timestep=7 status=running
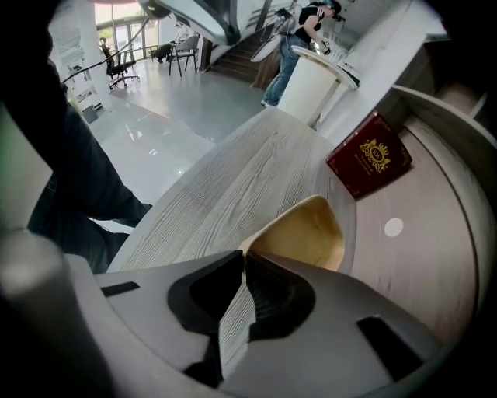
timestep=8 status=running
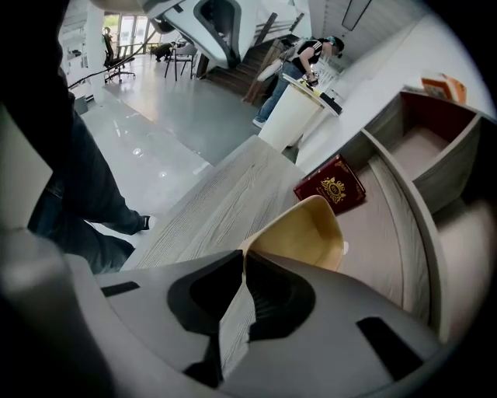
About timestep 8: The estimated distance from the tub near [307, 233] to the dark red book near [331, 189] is 0.27 metres.
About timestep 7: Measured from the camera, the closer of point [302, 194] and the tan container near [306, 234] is the tan container near [306, 234].
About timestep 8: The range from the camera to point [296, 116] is 0.73 metres.
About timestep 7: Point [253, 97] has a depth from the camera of 1.43 metres.
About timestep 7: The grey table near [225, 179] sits 0.23 metres from the camera.
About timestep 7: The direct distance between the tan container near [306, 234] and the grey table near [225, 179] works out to 0.18 metres.
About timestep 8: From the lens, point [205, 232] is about 0.27 metres away.
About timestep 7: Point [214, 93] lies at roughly 1.32 metres from the camera.
